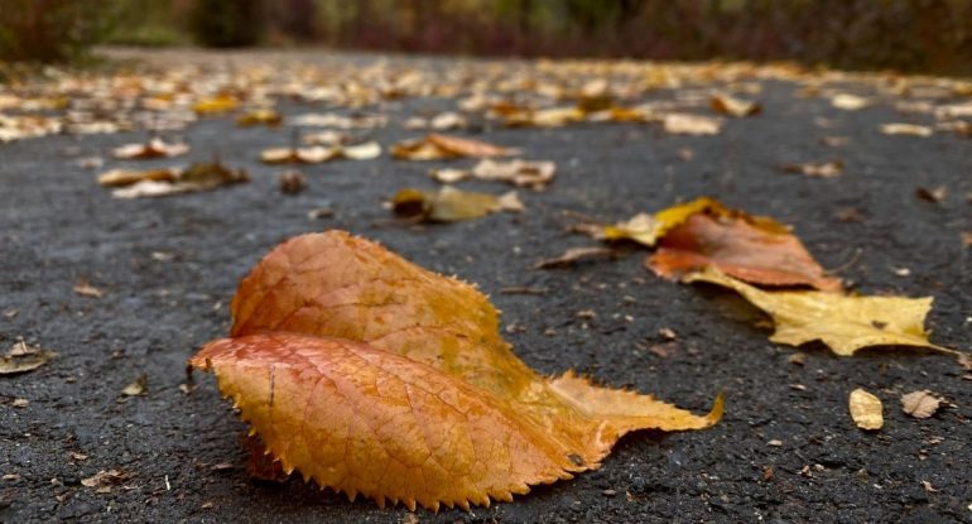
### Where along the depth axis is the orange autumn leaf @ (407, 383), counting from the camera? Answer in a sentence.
The orange autumn leaf @ (407, 383) has a depth from the camera of 18.2 centimeters.

